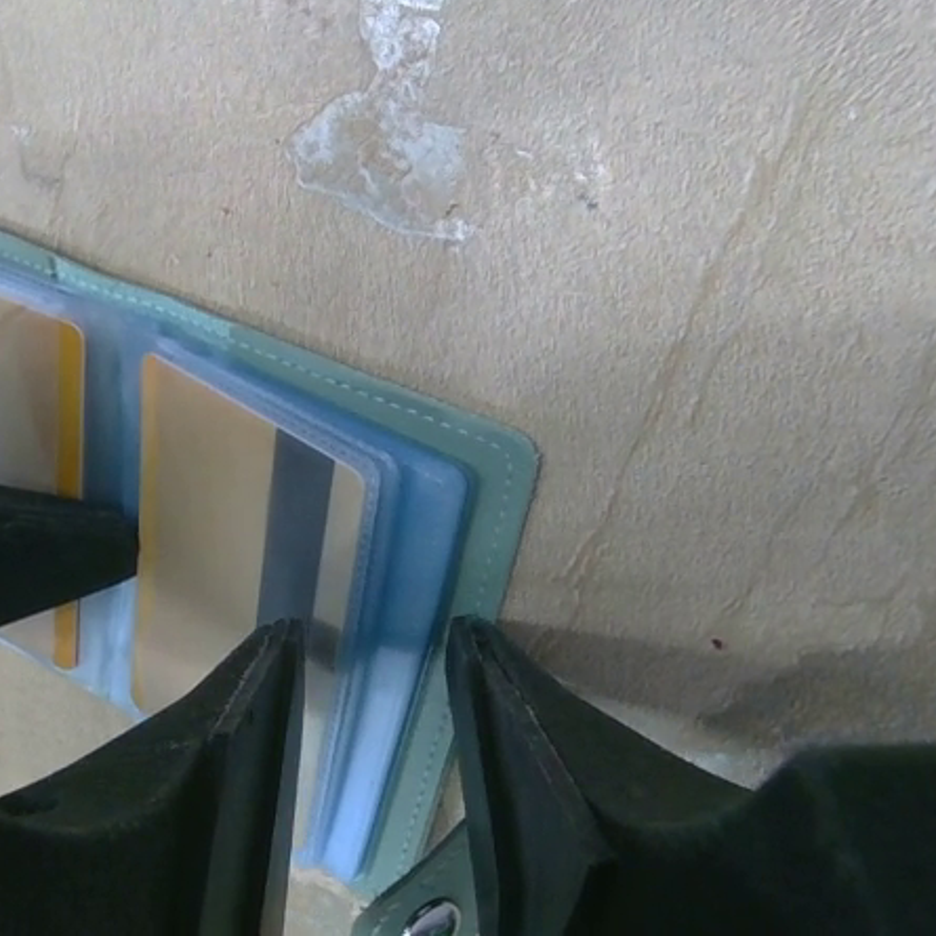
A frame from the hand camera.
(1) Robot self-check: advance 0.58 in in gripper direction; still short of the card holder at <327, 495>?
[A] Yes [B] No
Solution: A
